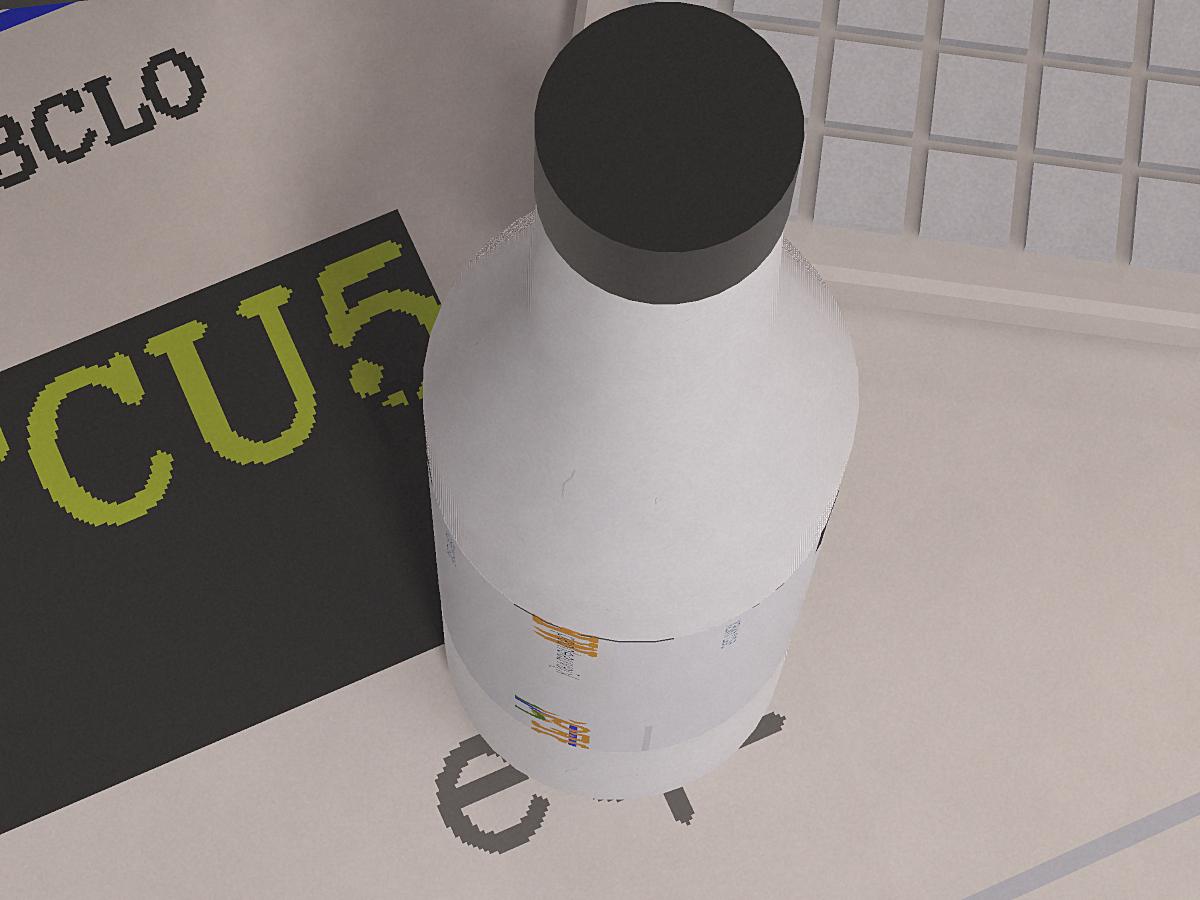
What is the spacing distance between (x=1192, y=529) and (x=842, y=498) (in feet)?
0.206

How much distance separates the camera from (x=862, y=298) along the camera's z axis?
23.91 inches

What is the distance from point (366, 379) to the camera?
606mm

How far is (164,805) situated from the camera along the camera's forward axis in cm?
58.2

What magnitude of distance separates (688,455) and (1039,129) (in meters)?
0.199

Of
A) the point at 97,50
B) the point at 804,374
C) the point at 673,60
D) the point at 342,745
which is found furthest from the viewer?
the point at 97,50

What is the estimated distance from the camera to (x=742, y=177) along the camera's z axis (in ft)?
1.216

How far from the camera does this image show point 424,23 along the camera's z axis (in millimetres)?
627

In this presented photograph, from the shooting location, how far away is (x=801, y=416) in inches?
17.30

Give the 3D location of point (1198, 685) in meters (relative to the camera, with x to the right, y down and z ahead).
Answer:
(0.105, 0.042, 0.593)

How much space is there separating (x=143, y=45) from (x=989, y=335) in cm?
16.5

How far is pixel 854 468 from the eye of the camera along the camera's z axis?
603mm

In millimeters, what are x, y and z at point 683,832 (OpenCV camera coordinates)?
(14, 66, 583)

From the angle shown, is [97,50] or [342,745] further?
[97,50]

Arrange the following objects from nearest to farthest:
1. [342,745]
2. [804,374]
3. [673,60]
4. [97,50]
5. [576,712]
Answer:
[673,60] < [804,374] < [576,712] < [342,745] < [97,50]

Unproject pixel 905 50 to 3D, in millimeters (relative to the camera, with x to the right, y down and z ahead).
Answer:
(55, -72, 609)

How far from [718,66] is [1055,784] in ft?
0.801

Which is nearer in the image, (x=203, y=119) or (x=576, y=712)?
(x=576, y=712)

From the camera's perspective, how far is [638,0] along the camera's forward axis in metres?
0.612

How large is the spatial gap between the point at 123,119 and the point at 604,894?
0.553ft

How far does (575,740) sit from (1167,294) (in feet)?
0.463

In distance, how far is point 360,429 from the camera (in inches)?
23.75

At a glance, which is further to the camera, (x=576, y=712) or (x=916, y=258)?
(x=916, y=258)
